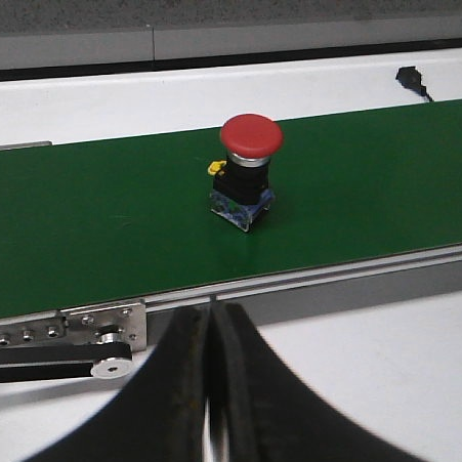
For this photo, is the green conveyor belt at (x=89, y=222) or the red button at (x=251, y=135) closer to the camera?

The red button, I think.

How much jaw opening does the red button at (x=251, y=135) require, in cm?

Roughly 3.7cm.

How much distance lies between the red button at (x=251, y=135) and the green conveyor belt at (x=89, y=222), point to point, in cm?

That's roughly 13.2cm.

